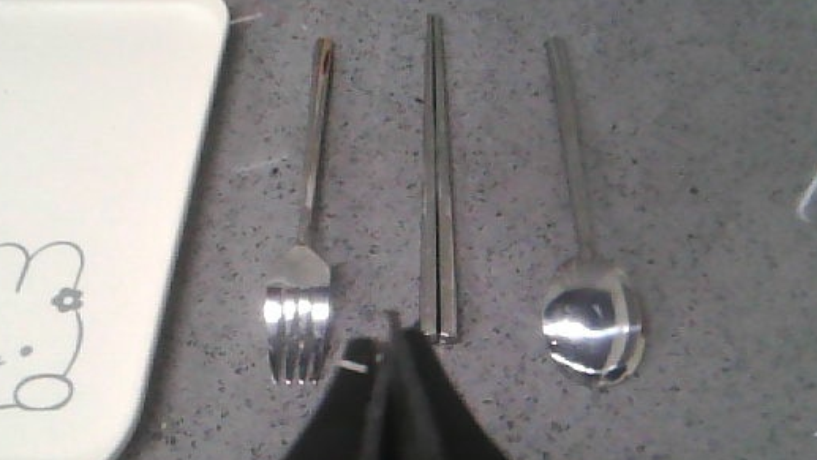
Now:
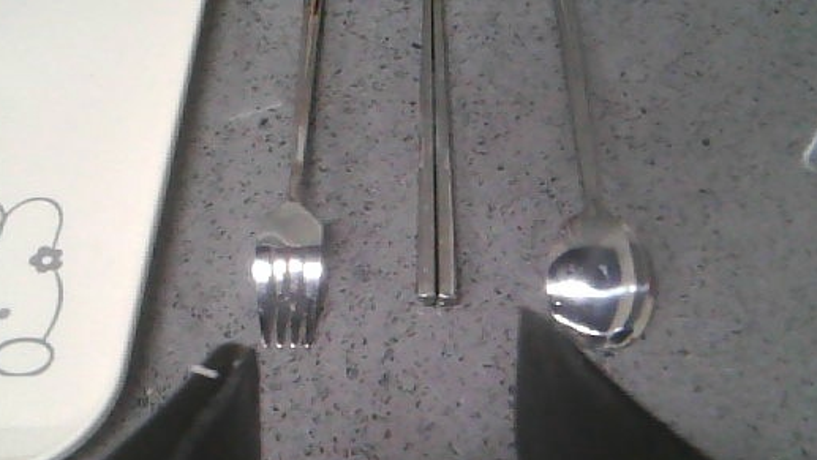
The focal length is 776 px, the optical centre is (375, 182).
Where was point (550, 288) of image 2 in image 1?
[547, 328]
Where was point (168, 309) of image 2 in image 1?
[182, 347]
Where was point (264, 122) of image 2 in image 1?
[275, 171]
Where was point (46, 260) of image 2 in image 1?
[67, 300]
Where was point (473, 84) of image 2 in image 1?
[472, 136]
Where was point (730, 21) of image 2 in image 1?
[715, 78]
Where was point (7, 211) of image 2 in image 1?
[31, 254]
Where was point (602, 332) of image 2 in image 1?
[597, 370]
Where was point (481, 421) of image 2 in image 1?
hidden
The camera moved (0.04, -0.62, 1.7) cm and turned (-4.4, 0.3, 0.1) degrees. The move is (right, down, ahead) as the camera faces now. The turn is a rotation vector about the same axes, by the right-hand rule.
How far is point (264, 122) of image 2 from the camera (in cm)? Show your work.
Match in image 1: (275, 171)
Lens distortion: small
Without the rotation = (275, 171) rotated by (4.4, -0.3, -0.1) degrees = (270, 111)
Shift in y = 111 - 122 = -11 px
Pixels from centre = 111 - 182 = -71 px
Depth = (focal length × move down - pixels from centre × move ahead) / shift = (776 × (-0.62) - (-71) × 1.7) / (-11) = (-481.12 - (-120.7)) / (-11) = -360.42 / (-11) = 32.8 cm
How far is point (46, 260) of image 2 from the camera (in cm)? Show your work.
Match in image 1: (67, 300)
Lens distortion: small
Without the rotation = (67, 300) rotated by (4.4, -0.3, -0.1) degrees = (65, 240)
Shift in y = 240 - 260 = -20 px
Pixels from centre = 240 - 182 = 58 px
Depth = (focal length × move down - pixels from centre × move ahead) / shift = (776 × (-0.62) - 58 × 1.7) / (-20) = (-481.12 - 98.6) / (-20) = -579.72 / (-20) = 29.0 cm
